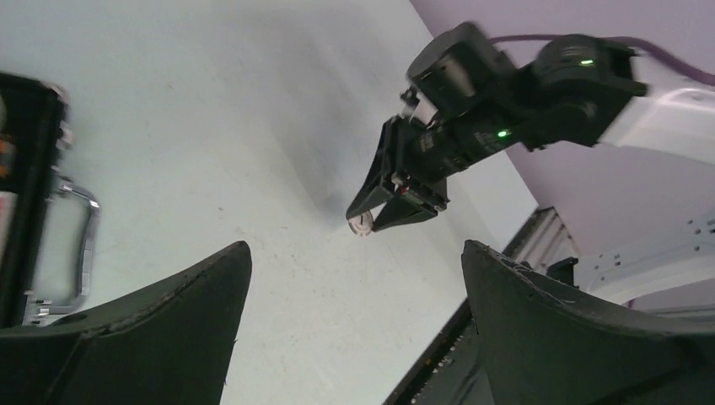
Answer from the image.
pixel 232,272 distance from lens: 5.0 inches.
pixel 349,270 distance from lens: 18.6 inches.
pixel 219,294 distance from lens: 4.5 inches.
pixel 411,35 distance from lens: 29.3 inches.
pixel 632,223 distance from lens: 28.7 inches.
pixel 145,337 distance from lens: 3.0 inches.
camera-to-pixel 589,319 distance: 2.7 inches.
straight-line distance pixel 589,319 to pixel 232,272: 4.2 inches.
